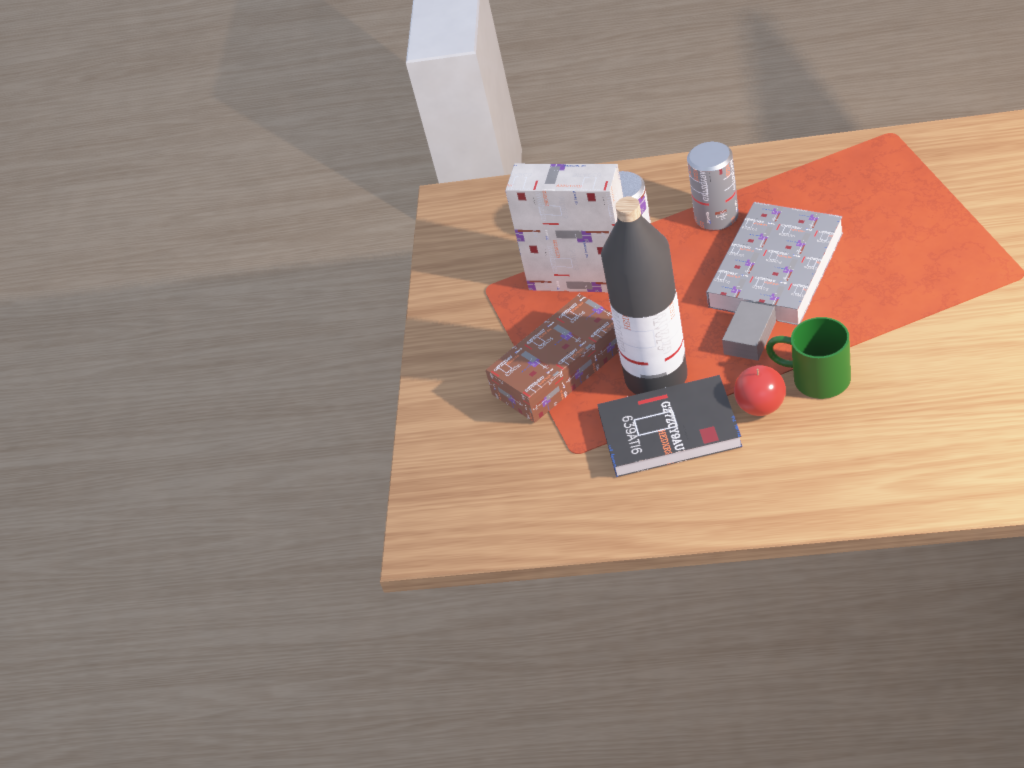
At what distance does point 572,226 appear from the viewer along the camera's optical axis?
2256 millimetres

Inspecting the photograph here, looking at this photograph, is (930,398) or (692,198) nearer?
(930,398)

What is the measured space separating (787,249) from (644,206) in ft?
0.711

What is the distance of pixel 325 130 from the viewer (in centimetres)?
421.3

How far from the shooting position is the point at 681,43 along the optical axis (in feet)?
13.752

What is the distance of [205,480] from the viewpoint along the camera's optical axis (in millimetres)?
3425

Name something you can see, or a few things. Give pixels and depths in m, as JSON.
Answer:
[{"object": "box", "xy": [563, 222], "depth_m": 2.254}, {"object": "bottle", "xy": [643, 301], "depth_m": 2.048}]

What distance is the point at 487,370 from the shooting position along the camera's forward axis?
86.64 inches

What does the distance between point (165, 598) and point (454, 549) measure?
4.366 feet

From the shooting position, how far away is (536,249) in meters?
2.306

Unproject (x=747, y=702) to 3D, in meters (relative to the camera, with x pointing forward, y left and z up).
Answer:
(2.820, -0.416, -0.562)

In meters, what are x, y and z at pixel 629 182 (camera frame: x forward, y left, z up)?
(2.329, -0.171, 0.294)

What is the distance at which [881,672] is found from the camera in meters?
2.813

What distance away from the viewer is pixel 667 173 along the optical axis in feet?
8.210

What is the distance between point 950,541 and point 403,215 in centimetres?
219.4

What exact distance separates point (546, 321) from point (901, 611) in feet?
3.434

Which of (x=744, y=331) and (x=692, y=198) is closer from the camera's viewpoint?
(x=744, y=331)

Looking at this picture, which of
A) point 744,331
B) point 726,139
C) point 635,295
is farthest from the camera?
point 726,139
